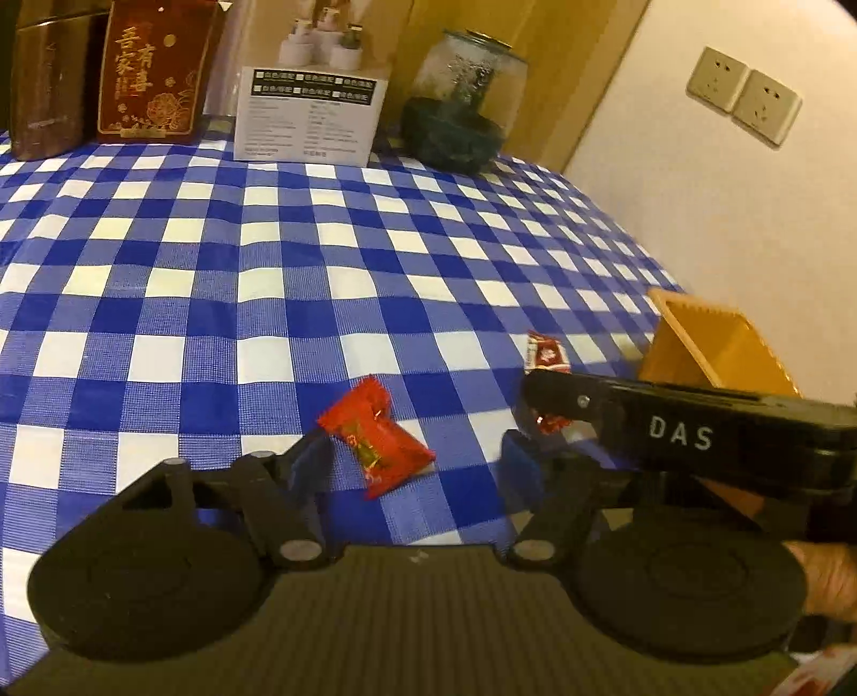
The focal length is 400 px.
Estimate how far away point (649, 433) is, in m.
0.098
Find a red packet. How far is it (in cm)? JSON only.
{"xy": [388, 453], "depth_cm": 15.3}
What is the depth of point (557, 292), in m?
0.317
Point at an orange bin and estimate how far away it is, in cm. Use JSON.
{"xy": [700, 358], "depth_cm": 19.2}
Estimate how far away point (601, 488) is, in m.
0.082
